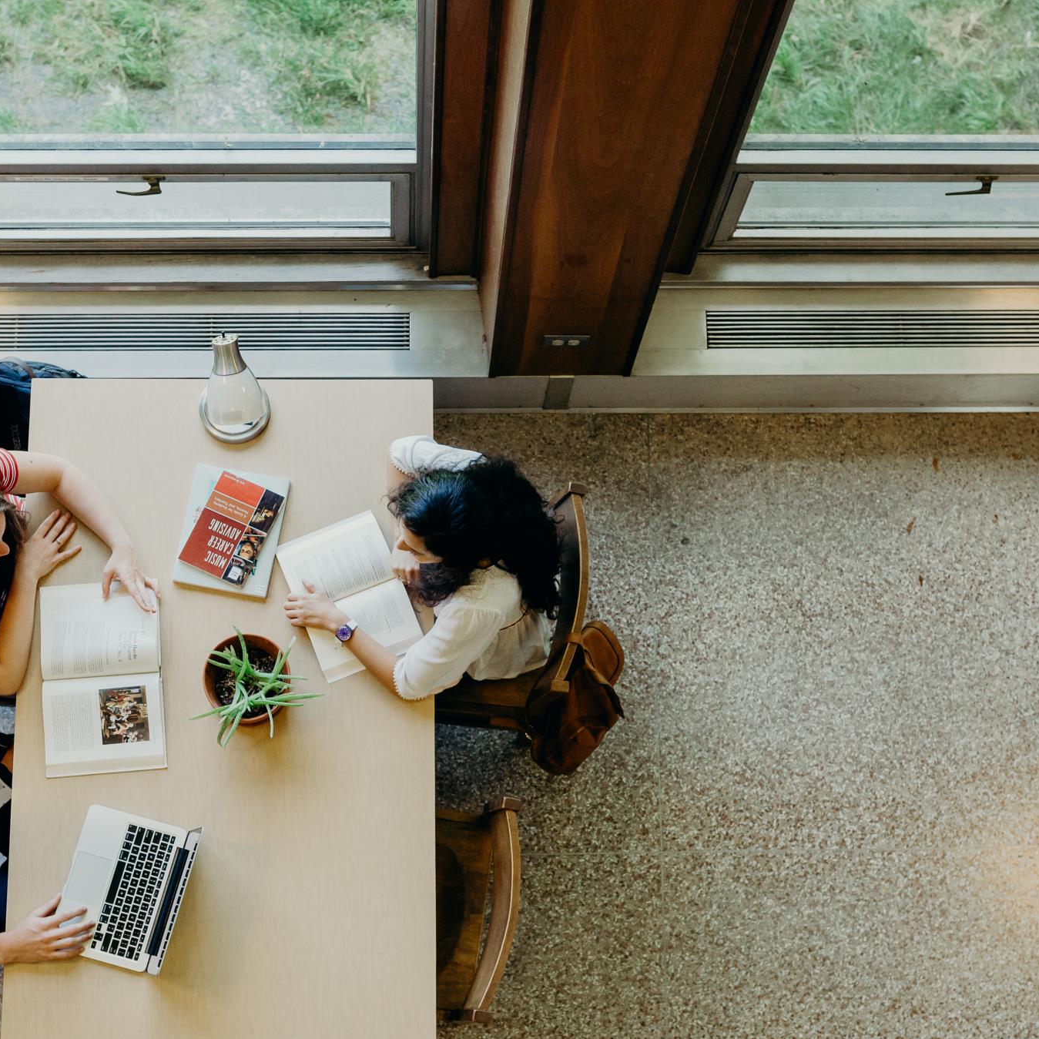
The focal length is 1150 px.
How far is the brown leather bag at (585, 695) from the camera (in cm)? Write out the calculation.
Edge pixels: (621, 645), (539, 766)
Actual span ≈ 30.9 cm
Span in the image = √((621 − 539)² + (766 − 645)²) = 146 px
Distance from the camera = focal length × actual span ÷ span in the image = 1150 × 30.9 ÷ 146 = 243.4 cm
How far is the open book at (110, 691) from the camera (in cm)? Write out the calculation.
Edge pixels: (95, 583), (106, 773)
Actual span ≈ 34.8 cm
Span in the image = √((106 − 95)² + (773 − 583)²) = 190 px
Distance from the camera = focal length × actual span ÷ span in the image = 1150 × 34.8 ÷ 190 = 210.6 cm
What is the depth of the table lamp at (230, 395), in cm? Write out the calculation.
Edge pixels: (214, 336), (262, 431)
Actual span ≈ 20.2 cm
Span in the image = √((262 − 214)² + (431 − 336)²) = 106 px
Distance from the camera = focal length × actual span ÷ span in the image = 1150 × 20.2 ÷ 106 = 219.2 cm
